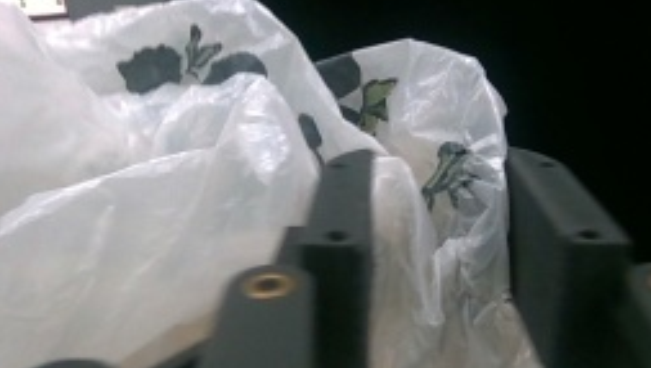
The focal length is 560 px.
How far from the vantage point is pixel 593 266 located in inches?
3.07

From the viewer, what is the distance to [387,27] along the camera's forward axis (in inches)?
52.63

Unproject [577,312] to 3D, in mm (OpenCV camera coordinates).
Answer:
(38, 19, 81)

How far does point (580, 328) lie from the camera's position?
0.08m

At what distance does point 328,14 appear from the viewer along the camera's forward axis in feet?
4.76

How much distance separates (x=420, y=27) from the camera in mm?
1269

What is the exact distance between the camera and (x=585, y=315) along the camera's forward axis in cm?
8.1

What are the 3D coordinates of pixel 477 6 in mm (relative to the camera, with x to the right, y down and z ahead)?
(324, -378, 1151)

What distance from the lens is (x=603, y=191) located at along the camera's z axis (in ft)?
3.55

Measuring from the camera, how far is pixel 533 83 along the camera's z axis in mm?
1115

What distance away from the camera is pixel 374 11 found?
134.9 cm
